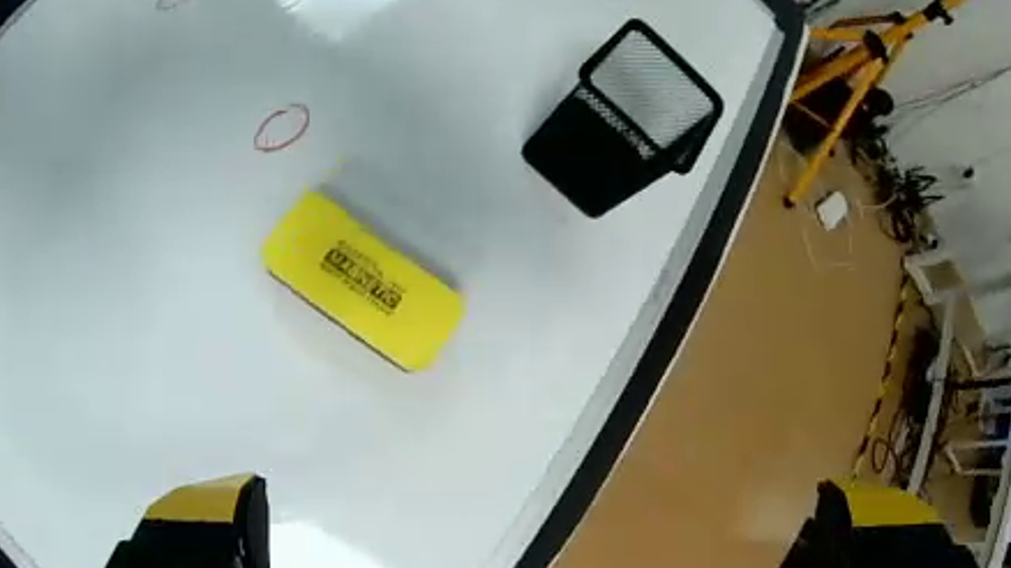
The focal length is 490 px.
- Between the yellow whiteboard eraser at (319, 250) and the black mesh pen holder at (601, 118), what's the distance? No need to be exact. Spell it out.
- Seventeen centimetres
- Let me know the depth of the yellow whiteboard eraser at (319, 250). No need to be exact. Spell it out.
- Twenty-three centimetres
